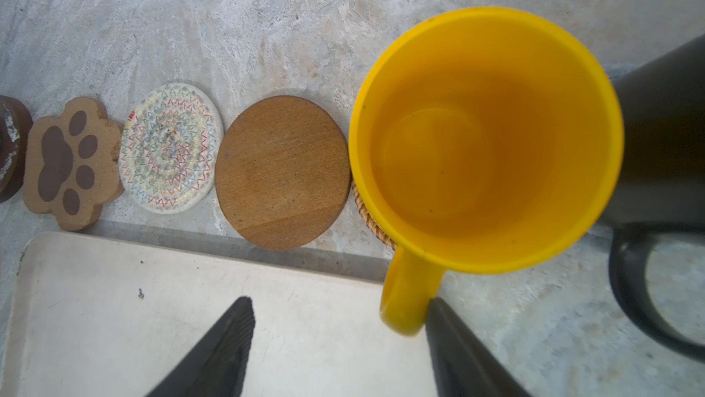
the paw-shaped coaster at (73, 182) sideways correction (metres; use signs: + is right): -0.25
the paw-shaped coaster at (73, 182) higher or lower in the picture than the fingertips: higher
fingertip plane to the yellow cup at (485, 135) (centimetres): 8
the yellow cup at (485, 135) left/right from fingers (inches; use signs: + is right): +3
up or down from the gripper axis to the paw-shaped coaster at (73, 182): down
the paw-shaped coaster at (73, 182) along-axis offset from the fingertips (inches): 6
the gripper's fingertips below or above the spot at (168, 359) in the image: above
